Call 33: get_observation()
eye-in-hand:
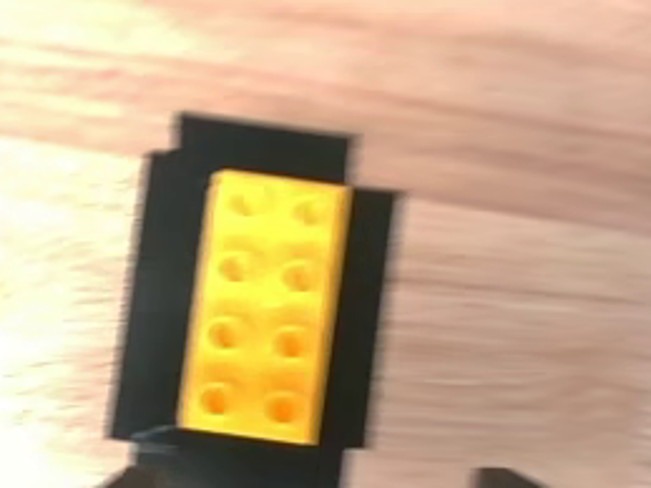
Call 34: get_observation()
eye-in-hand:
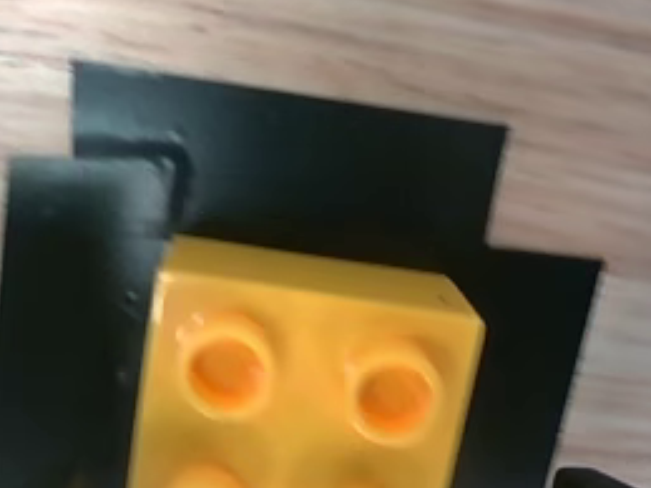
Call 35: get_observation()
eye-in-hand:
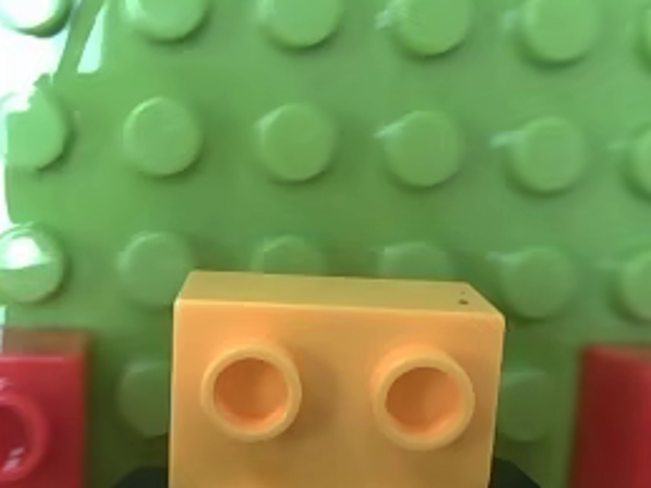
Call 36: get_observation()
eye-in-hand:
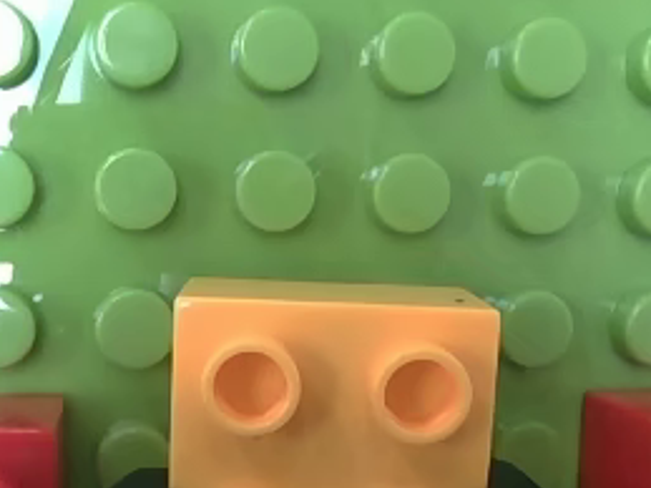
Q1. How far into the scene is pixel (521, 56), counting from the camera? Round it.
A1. I'd say 0.12 metres.

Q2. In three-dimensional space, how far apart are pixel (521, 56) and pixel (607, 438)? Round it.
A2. approx 0.05 metres

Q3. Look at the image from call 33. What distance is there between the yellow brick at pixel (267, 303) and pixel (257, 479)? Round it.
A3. Somewhere around 0.05 metres.

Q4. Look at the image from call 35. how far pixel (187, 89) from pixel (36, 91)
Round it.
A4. Estimated: 0.02 metres.

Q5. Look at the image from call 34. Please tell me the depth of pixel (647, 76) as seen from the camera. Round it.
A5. 0.12 metres.

